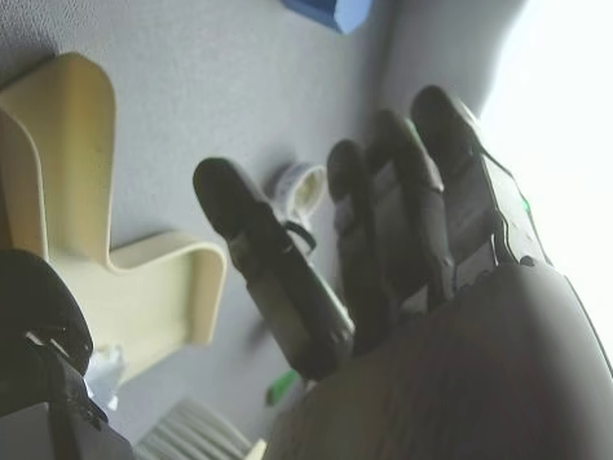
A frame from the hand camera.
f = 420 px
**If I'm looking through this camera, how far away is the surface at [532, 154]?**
30.4 cm.

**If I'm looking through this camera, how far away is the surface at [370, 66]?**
32.8 cm.

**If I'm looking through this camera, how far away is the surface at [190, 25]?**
18.8 cm.

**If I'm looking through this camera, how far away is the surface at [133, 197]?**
20.5 cm.

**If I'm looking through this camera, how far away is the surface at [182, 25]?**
18.5 cm.

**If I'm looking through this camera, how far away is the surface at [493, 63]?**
28.3 cm.

